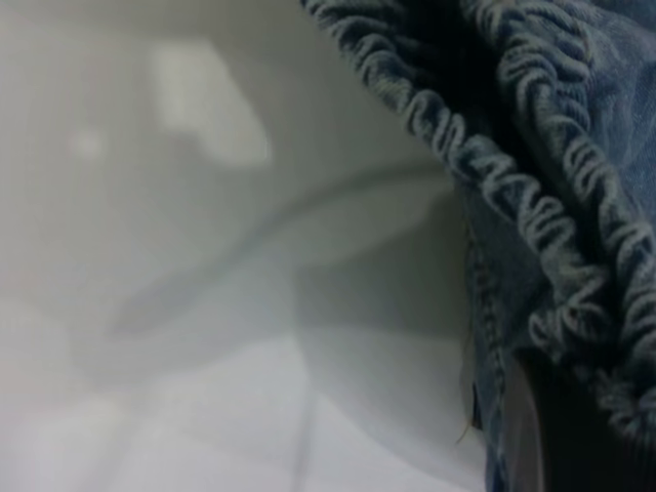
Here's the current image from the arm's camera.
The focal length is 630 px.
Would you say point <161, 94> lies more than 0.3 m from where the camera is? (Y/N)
N
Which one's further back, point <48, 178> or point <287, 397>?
point <287, 397>
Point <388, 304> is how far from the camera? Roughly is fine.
0.21 m
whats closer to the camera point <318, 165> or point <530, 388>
point <530, 388>
